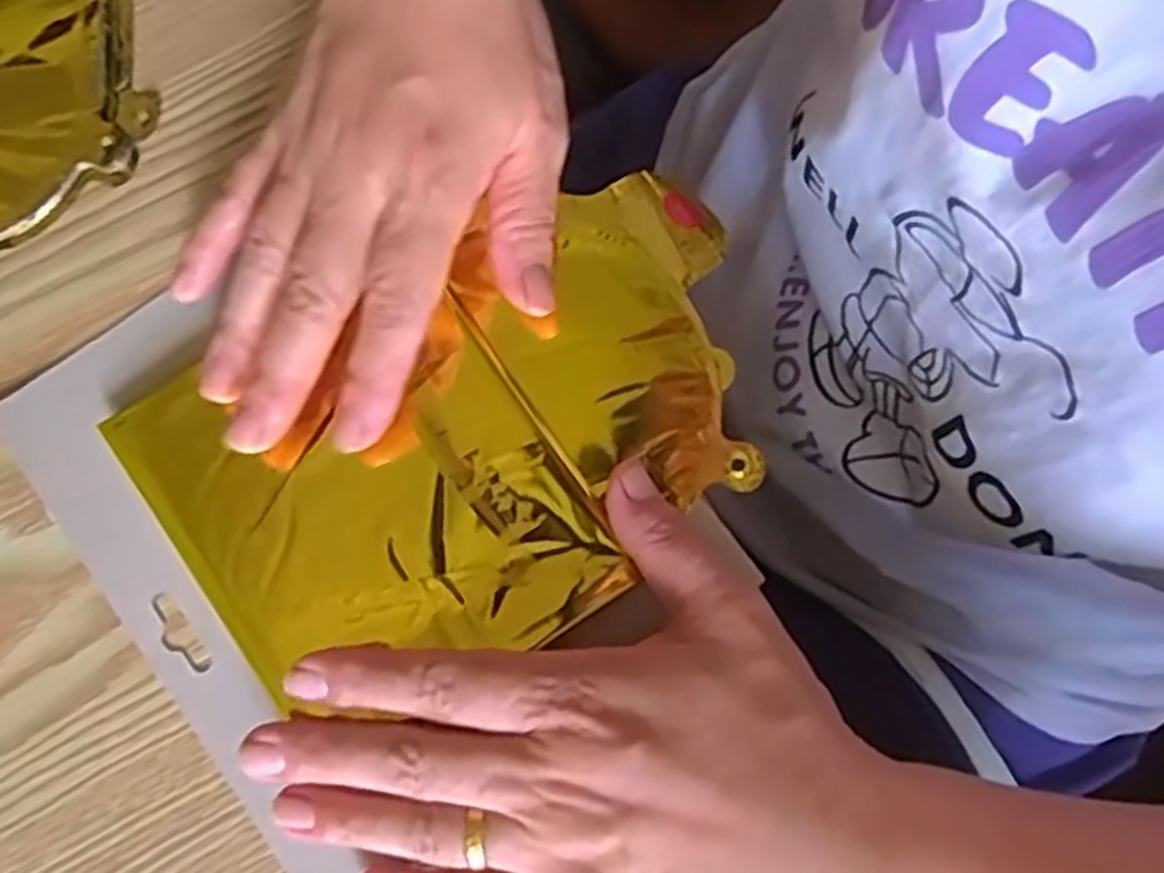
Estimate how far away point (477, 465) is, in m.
0.28
